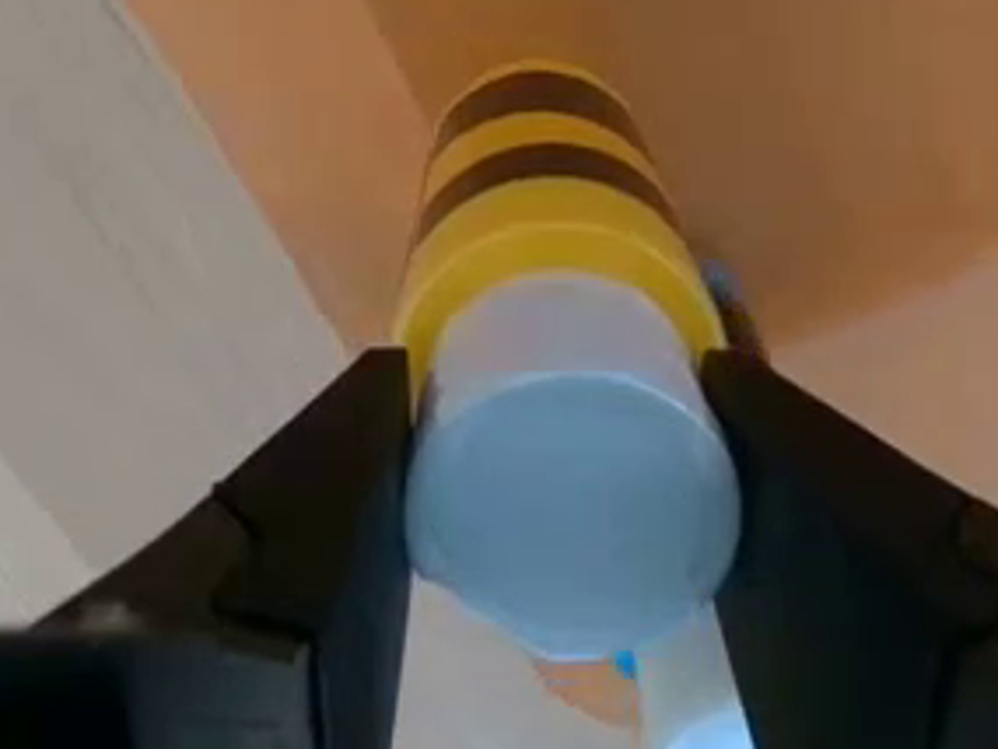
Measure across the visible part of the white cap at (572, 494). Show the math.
Real size ~ 3.3 cm
Endpoints: (572, 274), (572, 659)
Size in pixels = 659 - 274 = 385 px
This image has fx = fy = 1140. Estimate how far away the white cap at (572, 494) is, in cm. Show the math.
Depth = focal length * real size / size in pixels = 1140 * 3.3 / 385 = 9.8 cm
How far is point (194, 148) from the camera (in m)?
0.202
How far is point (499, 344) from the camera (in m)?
0.096
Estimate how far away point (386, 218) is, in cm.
20.8
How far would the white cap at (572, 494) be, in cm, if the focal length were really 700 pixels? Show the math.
Depth = focal length * real size / size in pixels = 700 * 3.3 / 385 = 6.0 cm
